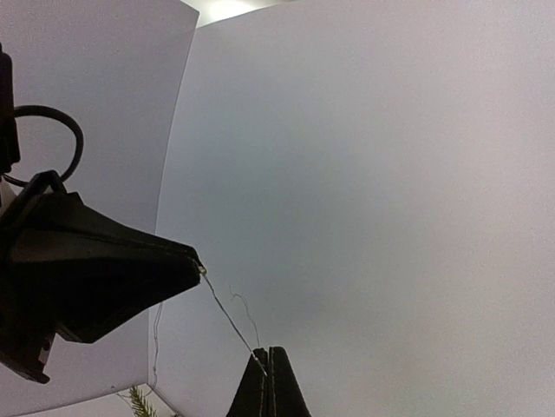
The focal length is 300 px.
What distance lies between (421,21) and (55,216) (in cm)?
47.4

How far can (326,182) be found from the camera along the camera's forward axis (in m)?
0.418

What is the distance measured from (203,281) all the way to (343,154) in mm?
346

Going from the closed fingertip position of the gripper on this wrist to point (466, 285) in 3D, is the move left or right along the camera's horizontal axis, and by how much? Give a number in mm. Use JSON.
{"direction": "right", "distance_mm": 235}

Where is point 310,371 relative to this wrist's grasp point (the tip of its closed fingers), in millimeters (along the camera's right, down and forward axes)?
(60, 198, 319)

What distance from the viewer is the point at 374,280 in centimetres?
37.0

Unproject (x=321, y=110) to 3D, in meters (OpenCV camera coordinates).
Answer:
(0.074, -0.147, 0.426)

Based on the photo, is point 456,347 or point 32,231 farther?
point 456,347

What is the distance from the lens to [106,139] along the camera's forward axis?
509 mm

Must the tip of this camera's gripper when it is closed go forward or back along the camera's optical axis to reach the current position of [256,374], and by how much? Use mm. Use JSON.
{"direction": "back", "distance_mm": 18}

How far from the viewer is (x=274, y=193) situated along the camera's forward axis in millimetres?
466

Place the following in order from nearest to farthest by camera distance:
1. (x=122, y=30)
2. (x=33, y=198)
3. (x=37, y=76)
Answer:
(x=33, y=198) < (x=37, y=76) < (x=122, y=30)

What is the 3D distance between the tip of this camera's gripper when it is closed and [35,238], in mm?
104

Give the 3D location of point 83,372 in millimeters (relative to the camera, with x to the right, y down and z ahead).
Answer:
(-433, 376, 523)

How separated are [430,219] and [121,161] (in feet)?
1.817

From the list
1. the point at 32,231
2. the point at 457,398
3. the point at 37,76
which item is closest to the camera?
the point at 32,231

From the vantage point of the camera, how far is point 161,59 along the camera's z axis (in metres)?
0.561

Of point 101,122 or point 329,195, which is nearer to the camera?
point 329,195

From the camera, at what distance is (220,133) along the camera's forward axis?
54.0 cm

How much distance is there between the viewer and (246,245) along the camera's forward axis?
1.615 ft

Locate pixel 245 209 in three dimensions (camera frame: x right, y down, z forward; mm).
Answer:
(-43, 1, 497)

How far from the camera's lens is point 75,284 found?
0.109m

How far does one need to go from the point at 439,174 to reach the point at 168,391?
740mm

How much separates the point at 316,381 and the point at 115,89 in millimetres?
631

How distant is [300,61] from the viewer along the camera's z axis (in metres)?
0.451

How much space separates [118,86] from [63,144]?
0.157 m
